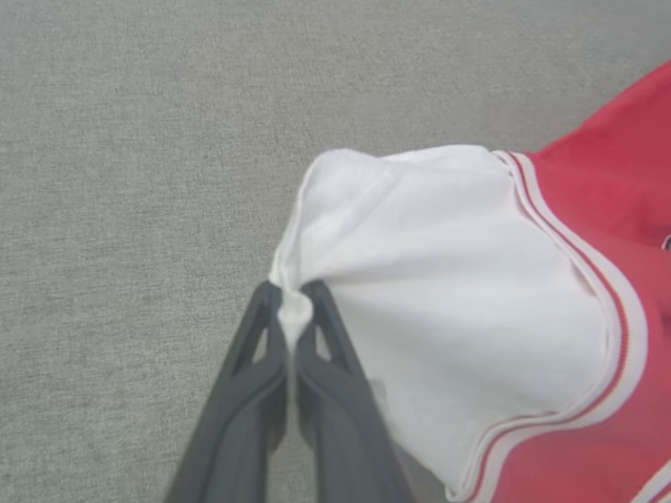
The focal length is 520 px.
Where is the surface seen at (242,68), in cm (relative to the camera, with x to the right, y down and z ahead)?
(-5.7, -11.2, 31.4)

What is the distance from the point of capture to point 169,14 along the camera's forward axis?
0.341 metres

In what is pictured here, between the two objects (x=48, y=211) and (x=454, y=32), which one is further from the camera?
(x=454, y=32)

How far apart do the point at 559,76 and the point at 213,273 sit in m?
0.282

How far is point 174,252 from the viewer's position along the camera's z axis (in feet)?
0.775

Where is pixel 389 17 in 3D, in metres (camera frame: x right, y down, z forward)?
(0.039, -0.171, 0.379)

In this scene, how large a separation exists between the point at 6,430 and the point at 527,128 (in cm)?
31.5

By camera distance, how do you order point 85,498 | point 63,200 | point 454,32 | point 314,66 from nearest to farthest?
point 85,498, point 63,200, point 314,66, point 454,32

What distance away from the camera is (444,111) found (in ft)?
1.054

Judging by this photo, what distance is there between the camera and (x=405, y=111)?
31.5 cm

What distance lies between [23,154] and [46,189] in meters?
0.027

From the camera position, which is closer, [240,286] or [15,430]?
[15,430]

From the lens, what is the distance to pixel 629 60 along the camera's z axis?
39.6cm

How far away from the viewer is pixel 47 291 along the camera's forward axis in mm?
216

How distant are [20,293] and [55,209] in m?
0.045

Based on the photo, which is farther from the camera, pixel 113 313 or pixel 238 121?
pixel 238 121

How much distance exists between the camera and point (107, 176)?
9.92 inches

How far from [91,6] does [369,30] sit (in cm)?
18.7

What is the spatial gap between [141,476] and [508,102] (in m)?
0.298

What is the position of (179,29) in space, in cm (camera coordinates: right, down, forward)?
(-10.1, -14.4, 33.0)

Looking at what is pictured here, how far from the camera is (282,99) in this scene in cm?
30.3

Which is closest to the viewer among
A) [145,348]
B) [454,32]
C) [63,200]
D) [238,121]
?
[145,348]

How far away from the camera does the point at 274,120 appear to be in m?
0.293
